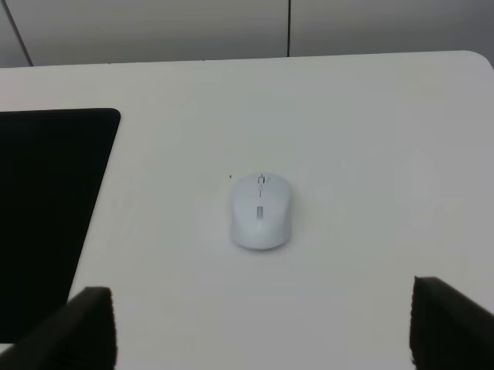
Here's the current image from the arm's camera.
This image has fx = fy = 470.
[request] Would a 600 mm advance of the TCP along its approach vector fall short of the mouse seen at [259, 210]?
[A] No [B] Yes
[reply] A
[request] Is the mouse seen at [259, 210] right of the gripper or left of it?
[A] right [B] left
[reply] A
